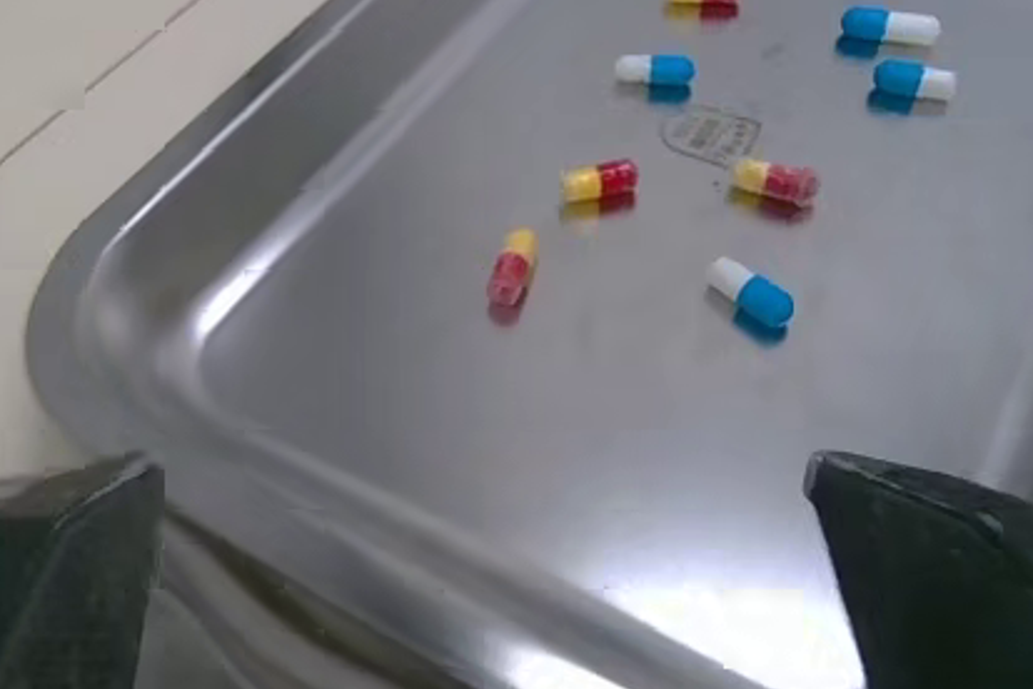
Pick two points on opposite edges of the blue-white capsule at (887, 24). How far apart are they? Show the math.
Real size ≈ 2.4 cm
Endpoints: (841, 21), (938, 29)
Apparent size = √((938 - 841)² + (29 - 21)²) = 97 px
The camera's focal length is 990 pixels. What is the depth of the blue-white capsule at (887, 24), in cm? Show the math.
Depth = focal length × real size / apparent size = 990 × 2.4 / 97 = 24.5 cm
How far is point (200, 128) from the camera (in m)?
0.233
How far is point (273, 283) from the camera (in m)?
0.232
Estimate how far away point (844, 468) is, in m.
0.097
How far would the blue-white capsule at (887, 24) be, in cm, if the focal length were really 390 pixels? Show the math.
Depth = focal length × real size / apparent size = 390 × 2.4 / 97 = 9.6 cm
